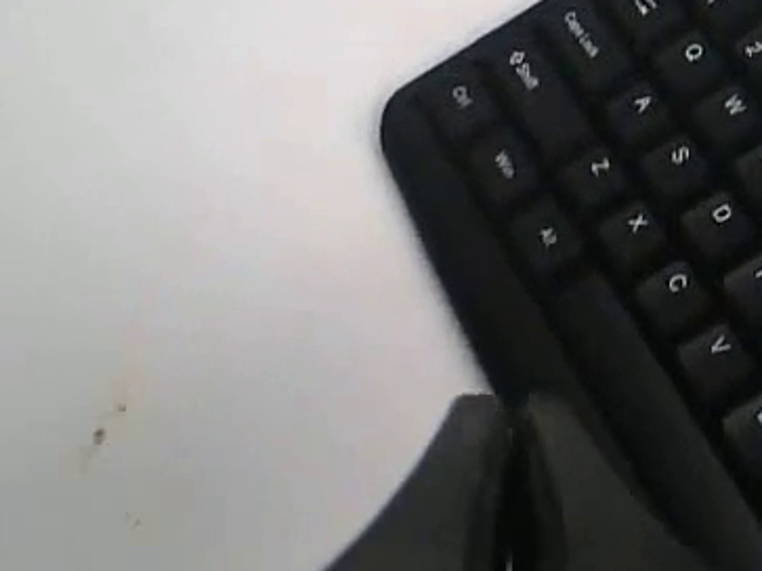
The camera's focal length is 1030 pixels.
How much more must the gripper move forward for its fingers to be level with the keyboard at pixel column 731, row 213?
14.5 cm
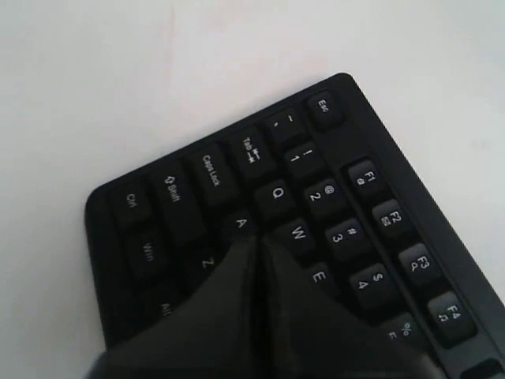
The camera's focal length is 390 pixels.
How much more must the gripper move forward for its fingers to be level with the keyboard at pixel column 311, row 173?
5.4 cm
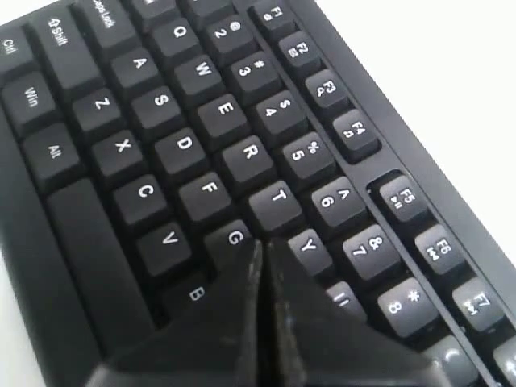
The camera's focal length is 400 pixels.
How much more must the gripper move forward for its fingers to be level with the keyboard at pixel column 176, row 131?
3.9 cm
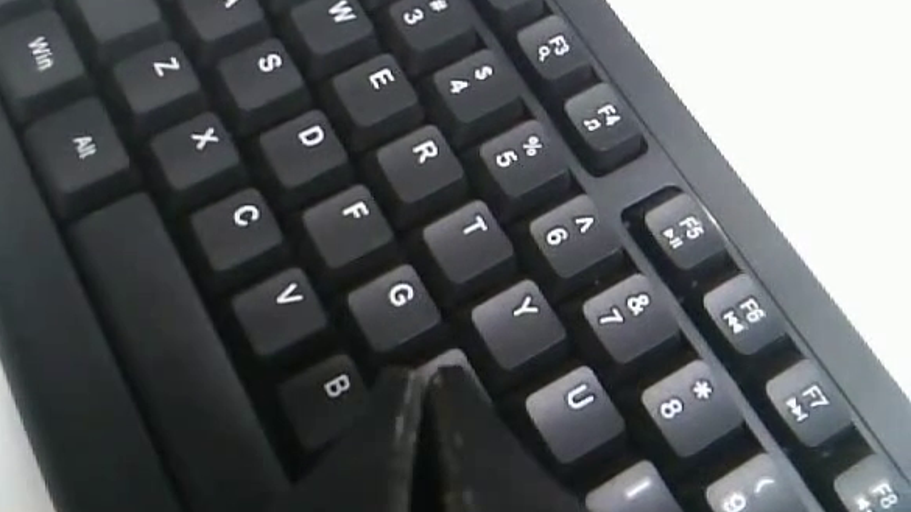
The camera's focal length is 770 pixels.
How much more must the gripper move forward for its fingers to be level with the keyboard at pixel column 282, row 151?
5.1 cm
